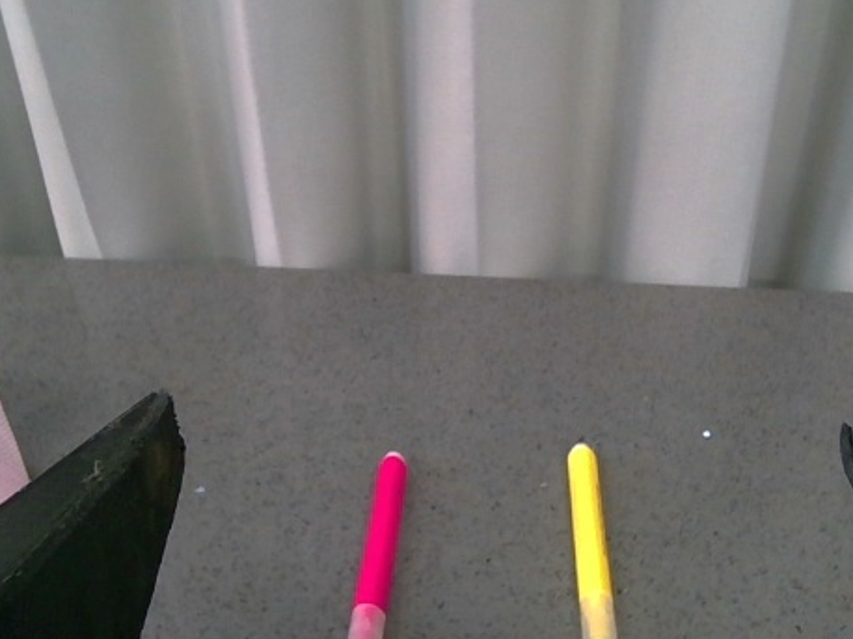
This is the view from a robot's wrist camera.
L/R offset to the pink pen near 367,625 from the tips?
left 4 cm

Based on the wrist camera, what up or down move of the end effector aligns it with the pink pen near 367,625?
down 27 cm

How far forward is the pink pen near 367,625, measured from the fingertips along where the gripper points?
roughly 13 cm

